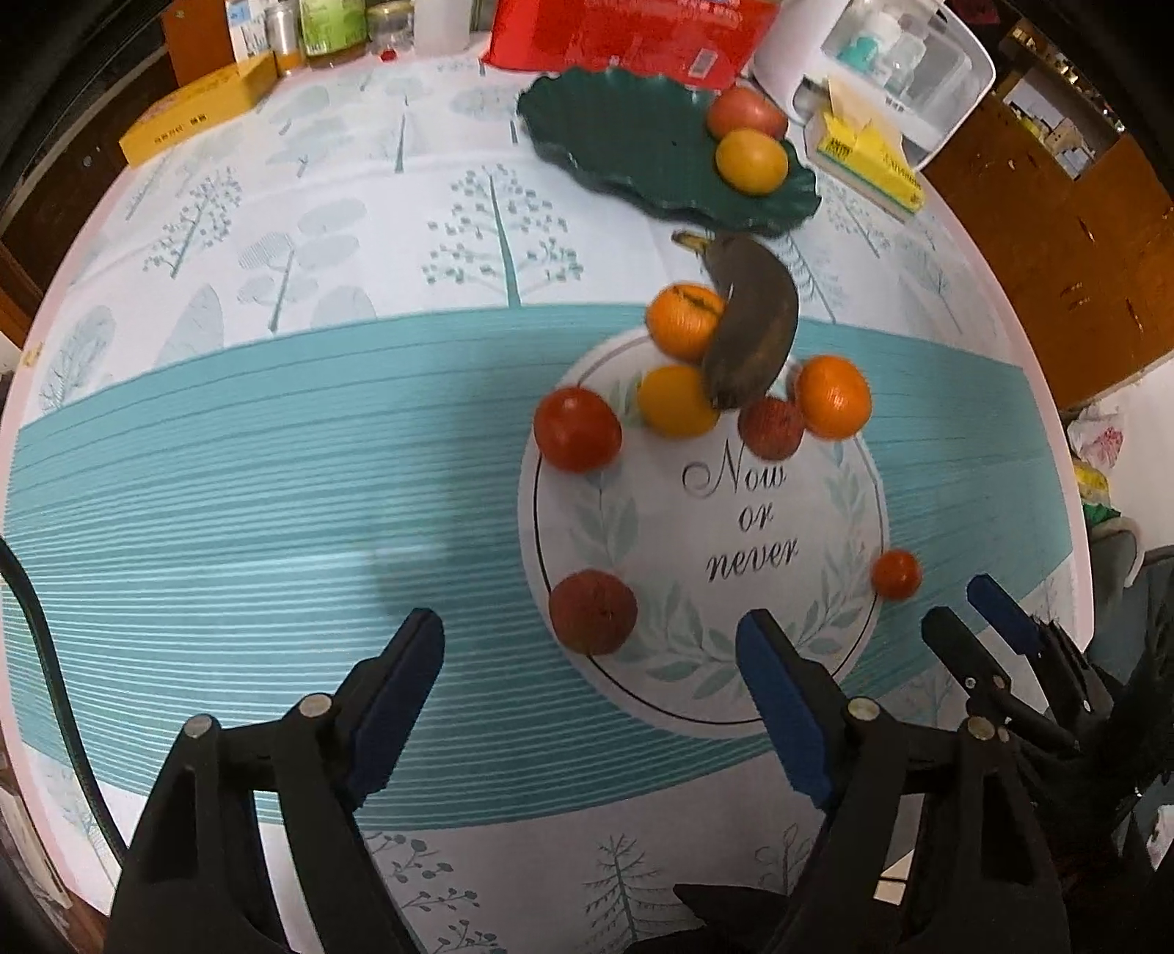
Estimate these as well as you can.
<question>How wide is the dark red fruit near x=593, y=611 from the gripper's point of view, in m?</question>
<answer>0.031 meters</answer>
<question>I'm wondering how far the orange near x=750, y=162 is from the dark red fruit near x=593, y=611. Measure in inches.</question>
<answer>12.1 inches</answer>
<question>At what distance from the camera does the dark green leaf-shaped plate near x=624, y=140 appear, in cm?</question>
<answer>26.0 centimeters</answer>
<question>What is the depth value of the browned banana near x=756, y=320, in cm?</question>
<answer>16.1 centimeters</answer>
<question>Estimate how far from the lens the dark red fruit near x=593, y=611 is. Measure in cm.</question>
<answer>15.3 centimeters</answer>
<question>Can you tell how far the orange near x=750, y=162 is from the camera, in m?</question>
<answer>0.236 meters</answer>
